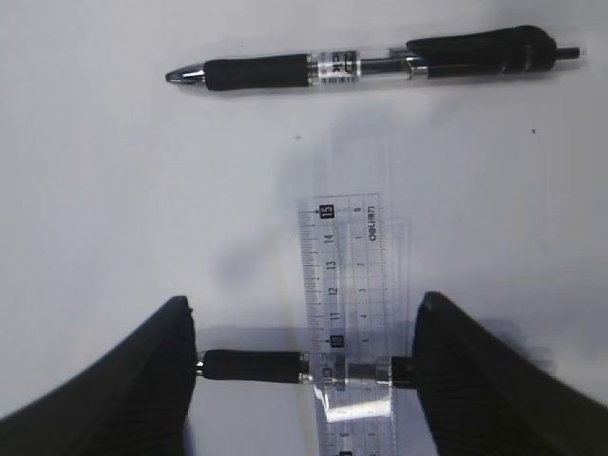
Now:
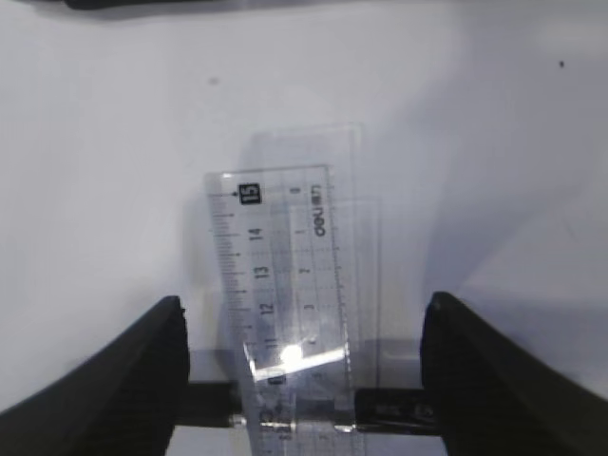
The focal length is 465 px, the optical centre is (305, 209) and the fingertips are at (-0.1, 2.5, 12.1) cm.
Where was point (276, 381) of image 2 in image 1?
[337, 345]
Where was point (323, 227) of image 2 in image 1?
[374, 234]
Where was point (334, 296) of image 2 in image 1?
[380, 283]
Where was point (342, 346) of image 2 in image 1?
[384, 319]
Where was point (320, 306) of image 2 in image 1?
[370, 289]
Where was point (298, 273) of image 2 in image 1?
[356, 265]
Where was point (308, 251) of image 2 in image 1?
[363, 251]
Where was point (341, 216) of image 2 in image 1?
[385, 229]
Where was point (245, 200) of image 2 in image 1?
[323, 216]
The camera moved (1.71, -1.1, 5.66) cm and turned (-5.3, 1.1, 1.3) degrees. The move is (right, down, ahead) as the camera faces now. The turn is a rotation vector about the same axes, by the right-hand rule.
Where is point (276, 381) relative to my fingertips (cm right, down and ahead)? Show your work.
In image 1: (337, 345)
Lens distortion: small
Corrected for the turn = (337, 345) rotated by (5.3, -1.1, -1.3) degrees = (330, 299)
Disparity in y = 299 - 381 = -82 px
Pixels from centre = 299 - 209 = 90 px
Depth = (focal length × move down - pixels from centre × move ahead) / disparity = (465 × (-1.1) - 90 × 5.66) / (-82) = (-511.5 - 509.4) / (-82) = -1020.9 / (-82) = 12.4 cm
Right of the camera = (x - centre x) × depth / focal length = (276 - 305) × 12.4 / 465 = -0.8 cm
Down from the camera = (y - centre y) × depth / focal length = (381 - 209) × 12.4 / 465 = 4.6 cm
Offset = (right, down, depth) - fingertips = (-0.8, 4.6, 12.4) - (-0.1, 2.5, 12.1) = (-0.7, 2.1, 0.3) cm
If I closed now, would that point be between the fingertips? no
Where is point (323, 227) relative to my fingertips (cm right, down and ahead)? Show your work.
In image 1: (374, 234)
Lens distortion: small
Corrected for the turn = (374, 234) rotated by (5.3, -1.1, -1.3) degrees = (365, 189)
Disparity in x = 365 - 323 = 42 px
Pixels from centre = 365 - 305 = 60 px
Depth = (focal length × move right - pixels from centre × move ahead) / disparity = (465 × 1.71 - 60 × 5.66) / 42 = (795.15 - 339.6) / 42 = 455.55 / 42 = 10.8 cm
Right of the camera = (x - centre x) × depth / focal length = (323 - 305) × 10.8 / 465 = 0.4 cm
Down from the camera = (y - centre y) × depth / focal length = (227 - 209) × 10.8 / 465 = 0.4 cm
Offset = (right, down, depth) - fingertips = (0.4, 0.4, 10.8) - (-0.1, 2.5, 12.1) = (0.5, -2.1, -1.3) cm
If I closed now, would that point be between the fingertips? no
